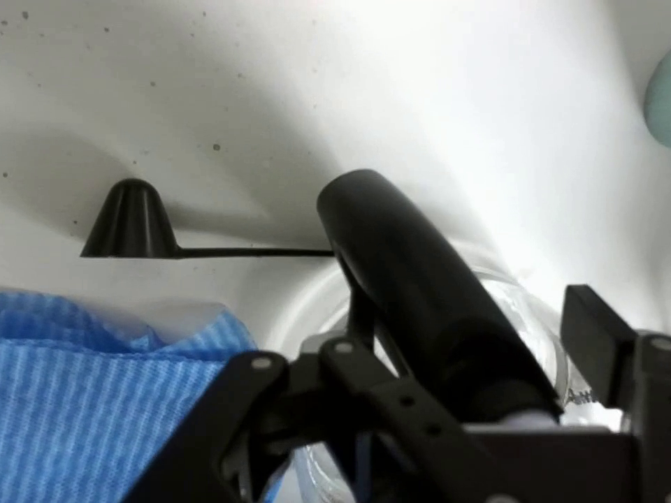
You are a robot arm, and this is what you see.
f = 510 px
Which of these is closer to the viewer: the spot at pixel (177, 466) or the spot at pixel (422, 172)?
Answer:
The spot at pixel (177, 466)
What distance is the spot at pixel (456, 245) from the camera at?
Answer:
Around 24.9 centimeters
What distance is the spot at pixel (6, 33) from the camera at?
Answer:
Around 18.5 centimeters
Which one is more in the foreground, the spot at pixel (435, 331) or the spot at pixel (374, 103)?
Answer:
The spot at pixel (435, 331)
What's the range from the camera to the spot at pixel (83, 276)?
Answer:
Around 22.0 centimeters
